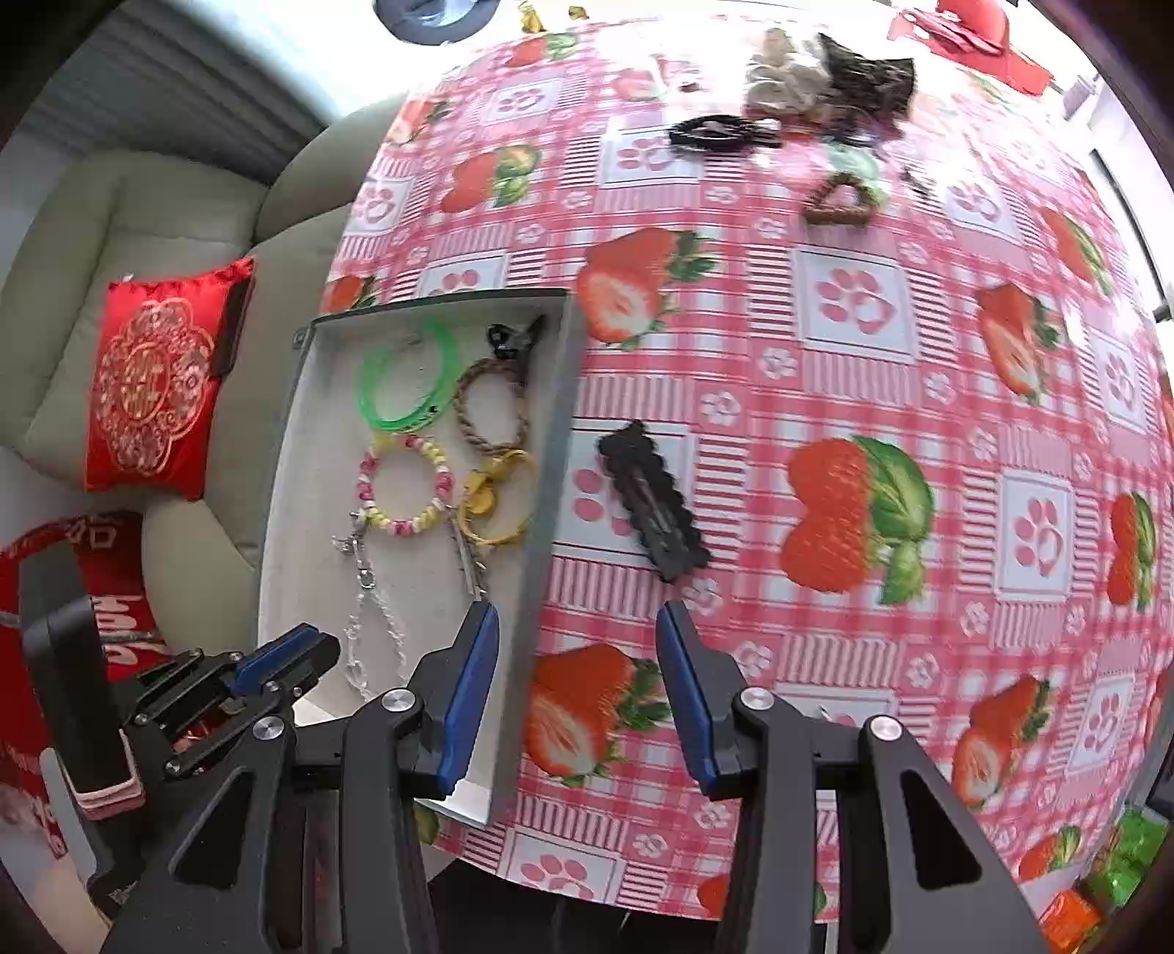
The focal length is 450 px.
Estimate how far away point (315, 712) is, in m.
0.269
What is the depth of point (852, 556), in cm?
19.0
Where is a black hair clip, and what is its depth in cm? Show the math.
Position in the image: (654, 506)
Edges: (616, 430), (690, 578)
Apparent size = √((690 - 616)² + (578 - 430)²) = 165 px
Physical size ≈ 8.1 cm
Distance = focal length · physical size / apparent size = 450 · 8.1 / 165 = 22.1 cm
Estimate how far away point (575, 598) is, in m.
0.230
